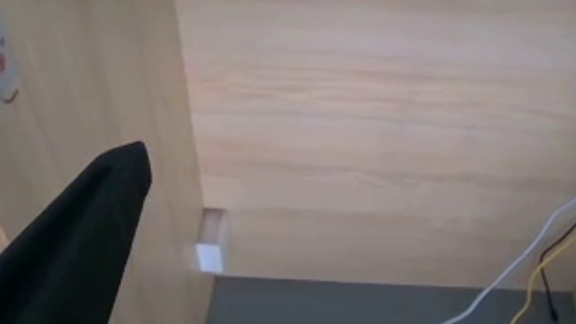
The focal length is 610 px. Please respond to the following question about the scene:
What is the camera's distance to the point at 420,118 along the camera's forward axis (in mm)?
943

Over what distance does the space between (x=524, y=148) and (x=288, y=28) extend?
418 mm

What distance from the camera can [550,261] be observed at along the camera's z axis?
113.7cm

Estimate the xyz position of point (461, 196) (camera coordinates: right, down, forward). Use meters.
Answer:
(0.298, 0.061, 1.052)

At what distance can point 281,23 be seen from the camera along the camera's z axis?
848 mm

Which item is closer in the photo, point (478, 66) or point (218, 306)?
point (478, 66)

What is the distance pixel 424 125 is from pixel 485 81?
115 millimetres

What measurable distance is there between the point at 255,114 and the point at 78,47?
0.433 m

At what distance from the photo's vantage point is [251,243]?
116.9 cm

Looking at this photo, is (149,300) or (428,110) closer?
(149,300)

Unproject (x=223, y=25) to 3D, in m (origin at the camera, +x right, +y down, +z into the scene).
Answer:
(-0.082, -0.179, 0.857)

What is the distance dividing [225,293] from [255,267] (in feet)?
0.246

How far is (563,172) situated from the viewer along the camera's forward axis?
39.29 inches

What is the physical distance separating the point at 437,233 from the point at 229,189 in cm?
37.9

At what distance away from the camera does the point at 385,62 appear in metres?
0.879

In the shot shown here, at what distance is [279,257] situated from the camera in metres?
1.192

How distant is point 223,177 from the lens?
1053mm

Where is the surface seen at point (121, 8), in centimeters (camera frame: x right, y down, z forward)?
(-15.9, -14.8, 64.1)

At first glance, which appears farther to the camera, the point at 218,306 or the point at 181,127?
the point at 218,306

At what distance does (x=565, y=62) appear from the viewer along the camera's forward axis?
0.857 meters

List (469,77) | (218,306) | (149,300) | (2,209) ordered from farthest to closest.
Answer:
1. (218,306)
2. (469,77)
3. (149,300)
4. (2,209)

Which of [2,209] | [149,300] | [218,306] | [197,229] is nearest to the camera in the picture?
[2,209]

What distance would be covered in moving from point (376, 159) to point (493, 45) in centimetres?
26.0
